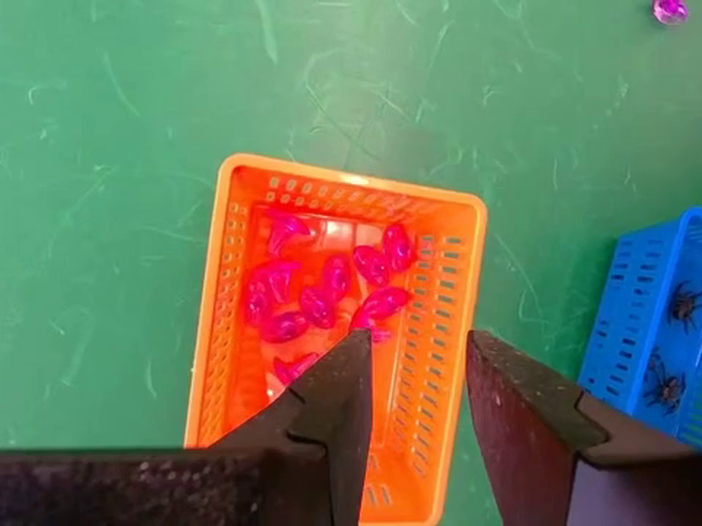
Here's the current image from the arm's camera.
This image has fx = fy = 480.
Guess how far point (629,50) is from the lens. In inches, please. 11.0 inches.
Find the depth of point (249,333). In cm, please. 24.1 centimetres, roughly.
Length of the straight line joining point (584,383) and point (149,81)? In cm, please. They're about 28.7 centimetres apart.
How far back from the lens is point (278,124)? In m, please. Roughly 0.241 metres from the viewpoint.
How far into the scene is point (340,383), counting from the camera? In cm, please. It's roughly 7.7 centimetres from the lens.
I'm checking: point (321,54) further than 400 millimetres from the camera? no
